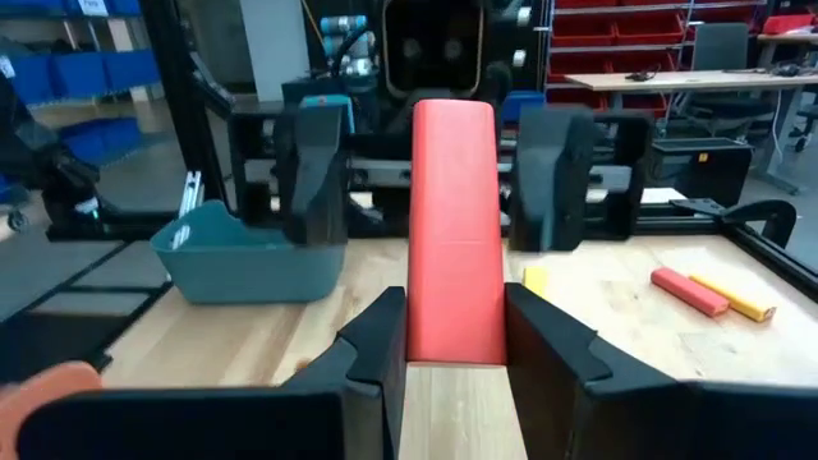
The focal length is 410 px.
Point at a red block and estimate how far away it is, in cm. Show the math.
Location: (455, 247)
Edges: (410, 231), (499, 231)
Size in pixels = 499 - 410 = 89 px
Actual size ≈ 2.3 cm
Distance from the camera = focal length × actual size / size in pixels = 410 × 2.3 / 89 = 10.6 cm
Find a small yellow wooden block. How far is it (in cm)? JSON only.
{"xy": [534, 272], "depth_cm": 47.8}
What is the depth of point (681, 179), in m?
2.170
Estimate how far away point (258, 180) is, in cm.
18.8
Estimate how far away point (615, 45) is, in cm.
346.4
